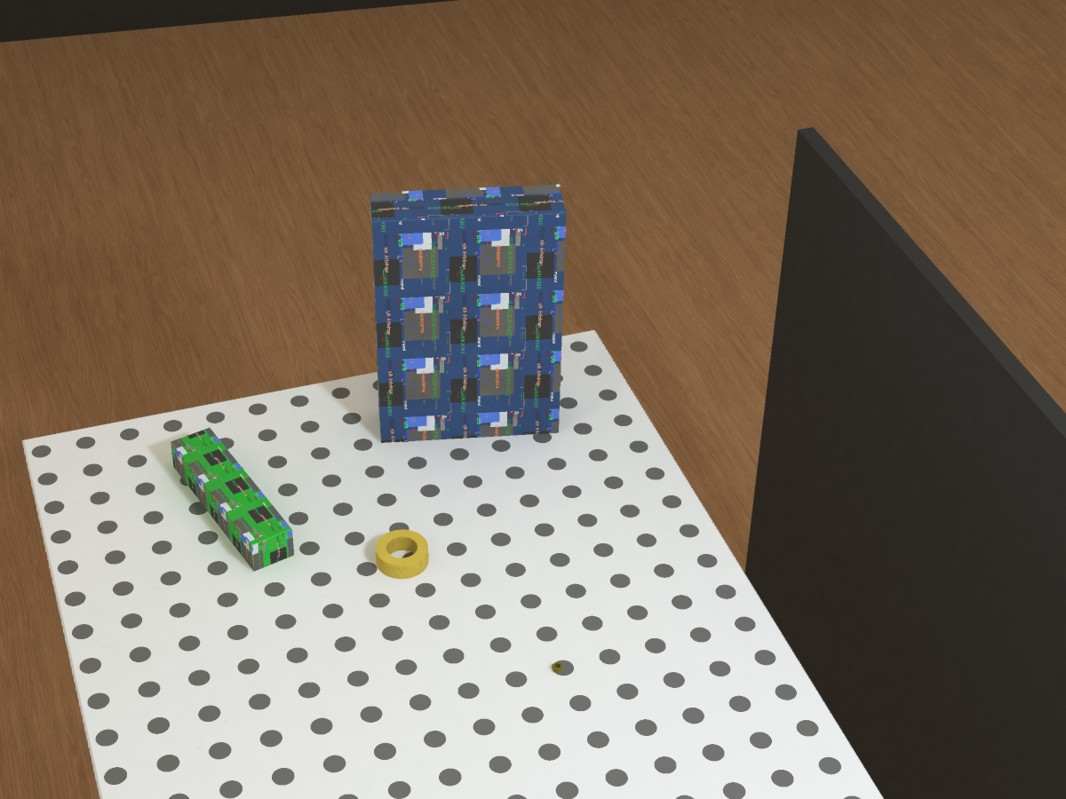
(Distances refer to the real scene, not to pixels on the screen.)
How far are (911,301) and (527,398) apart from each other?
0.43m

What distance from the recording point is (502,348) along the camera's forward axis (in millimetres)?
2078

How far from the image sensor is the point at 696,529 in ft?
6.70

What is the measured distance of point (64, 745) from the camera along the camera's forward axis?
2.65m

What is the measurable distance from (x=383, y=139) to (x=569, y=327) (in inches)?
28.51

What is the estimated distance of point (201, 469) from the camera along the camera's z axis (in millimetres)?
2045

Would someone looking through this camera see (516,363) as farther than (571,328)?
No

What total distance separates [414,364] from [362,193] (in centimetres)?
172.0

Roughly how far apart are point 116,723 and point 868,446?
0.91 metres

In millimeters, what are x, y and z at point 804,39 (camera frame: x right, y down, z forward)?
(597, -792, 4267)

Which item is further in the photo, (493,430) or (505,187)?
(493,430)

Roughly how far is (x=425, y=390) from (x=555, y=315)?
16.7cm

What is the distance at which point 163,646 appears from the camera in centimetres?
189.4

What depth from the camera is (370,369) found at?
3313mm

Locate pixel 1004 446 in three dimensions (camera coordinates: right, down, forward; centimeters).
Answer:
(46.9, 4.7, 192.9)

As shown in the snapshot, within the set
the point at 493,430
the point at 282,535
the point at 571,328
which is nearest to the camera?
the point at 282,535

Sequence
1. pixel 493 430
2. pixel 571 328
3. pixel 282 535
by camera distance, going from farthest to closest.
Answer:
pixel 571 328
pixel 493 430
pixel 282 535

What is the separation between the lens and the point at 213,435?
6.853 ft

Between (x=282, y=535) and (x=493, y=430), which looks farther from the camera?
(x=493, y=430)

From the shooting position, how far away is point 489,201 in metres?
1.99

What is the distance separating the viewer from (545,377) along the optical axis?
211.0 centimetres

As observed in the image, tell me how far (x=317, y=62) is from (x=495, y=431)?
217.6 cm

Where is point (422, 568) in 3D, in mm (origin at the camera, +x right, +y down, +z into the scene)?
(-113, 173, 1980)
